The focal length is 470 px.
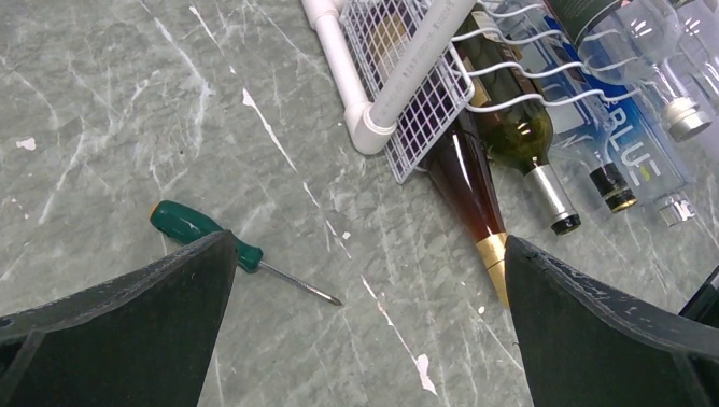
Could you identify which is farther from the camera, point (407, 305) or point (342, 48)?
point (342, 48)

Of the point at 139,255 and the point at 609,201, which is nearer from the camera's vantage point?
the point at 139,255

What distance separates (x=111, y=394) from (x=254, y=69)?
0.423m

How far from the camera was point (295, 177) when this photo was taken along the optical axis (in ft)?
1.407

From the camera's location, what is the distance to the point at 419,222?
1.472 feet

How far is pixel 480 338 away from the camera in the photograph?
1.356 ft

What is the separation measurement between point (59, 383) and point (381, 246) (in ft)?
1.171

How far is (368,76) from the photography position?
1.560ft

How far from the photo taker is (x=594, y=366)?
8.2 cm

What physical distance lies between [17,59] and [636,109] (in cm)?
62.3

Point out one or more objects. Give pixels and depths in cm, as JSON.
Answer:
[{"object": "grey marbled tabletop", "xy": [62, 69], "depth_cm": 40.6}]

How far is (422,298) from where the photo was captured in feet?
1.357

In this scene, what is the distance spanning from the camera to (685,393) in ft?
0.187

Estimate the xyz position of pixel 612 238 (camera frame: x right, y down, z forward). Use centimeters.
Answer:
(29.5, 4.1, 52.2)

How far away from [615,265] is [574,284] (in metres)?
0.475

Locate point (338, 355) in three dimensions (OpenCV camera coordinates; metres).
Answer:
(-0.016, 0.119, 0.369)

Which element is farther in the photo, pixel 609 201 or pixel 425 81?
pixel 609 201

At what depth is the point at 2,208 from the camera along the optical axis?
0.344m
